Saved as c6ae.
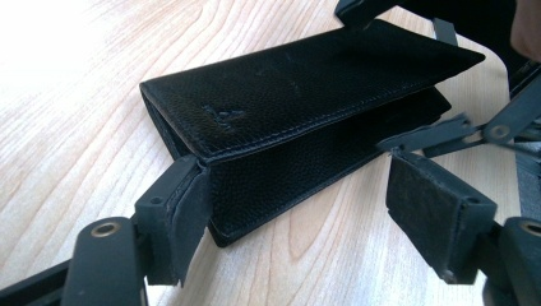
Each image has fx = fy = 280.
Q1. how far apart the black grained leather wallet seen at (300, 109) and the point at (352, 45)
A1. 9.4 centimetres

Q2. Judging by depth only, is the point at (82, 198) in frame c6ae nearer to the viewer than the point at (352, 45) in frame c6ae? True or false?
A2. true

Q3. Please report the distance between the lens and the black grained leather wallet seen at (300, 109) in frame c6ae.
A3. 11.4 centimetres

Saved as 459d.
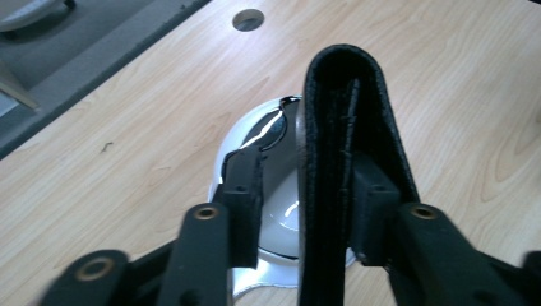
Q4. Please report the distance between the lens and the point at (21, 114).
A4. 119.0 centimetres

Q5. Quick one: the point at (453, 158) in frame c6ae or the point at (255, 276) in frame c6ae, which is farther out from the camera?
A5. the point at (453, 158) in frame c6ae

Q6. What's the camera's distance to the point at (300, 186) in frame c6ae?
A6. 14.7 centimetres

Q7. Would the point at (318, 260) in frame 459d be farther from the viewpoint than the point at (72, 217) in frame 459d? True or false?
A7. false

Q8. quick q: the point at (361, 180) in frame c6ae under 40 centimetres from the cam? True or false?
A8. true

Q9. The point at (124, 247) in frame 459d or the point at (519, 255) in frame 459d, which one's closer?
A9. the point at (519, 255) in frame 459d

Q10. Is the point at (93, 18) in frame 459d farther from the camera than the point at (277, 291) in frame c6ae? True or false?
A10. true

